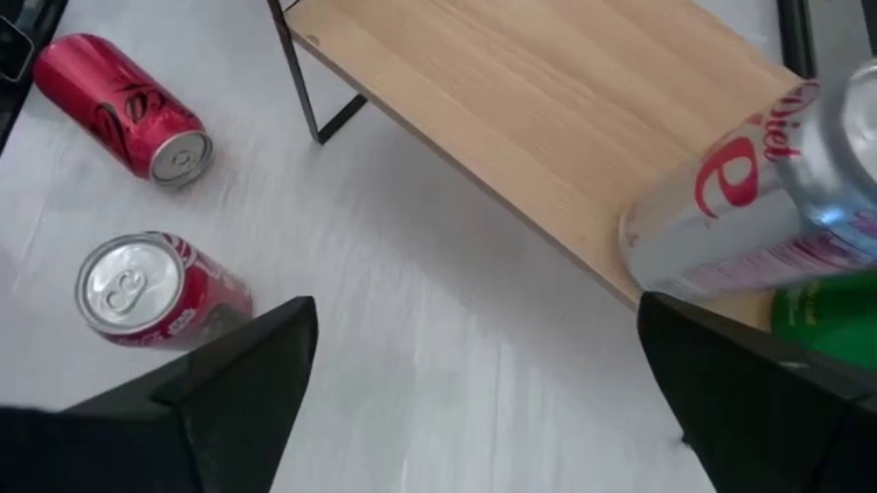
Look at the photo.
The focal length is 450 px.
I want to point straight at the red can at (147, 129). In my camera view, up or down?
A. down
B. up
Answer: B.
Can you confirm the jaws are lined up with the silver can at (757, 221) to within 1.9 inches?
A. Yes
B. No
Answer: B.
In this picture, how far from the camera is the red can at (147, 129)?
A. 21.0 inches
B. 12.5 inches
C. 58.8 inches
D. 35.1 inches
Answer: B.
How far to the side of the end effector does the red can at (147, 129) lie?
A. 8.7 inches to the right
B. 8.7 inches to the left
Answer: B.
